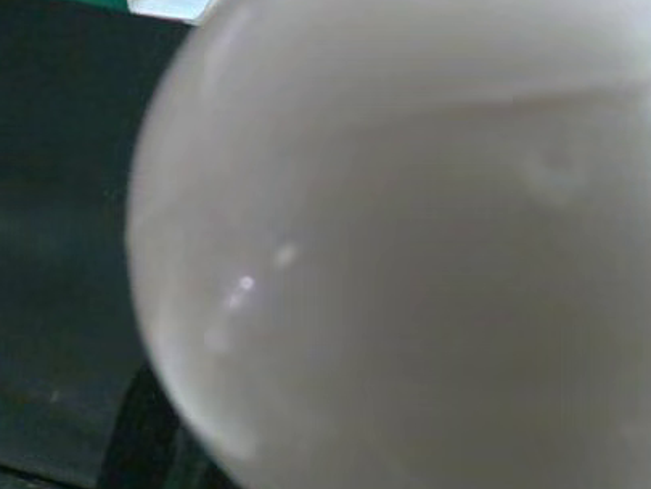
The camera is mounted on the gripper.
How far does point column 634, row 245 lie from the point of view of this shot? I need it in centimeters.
Point column 634, row 245 sits about 8.2 centimeters away.

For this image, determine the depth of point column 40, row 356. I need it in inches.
14.8 inches or so.

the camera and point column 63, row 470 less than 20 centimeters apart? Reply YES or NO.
NO

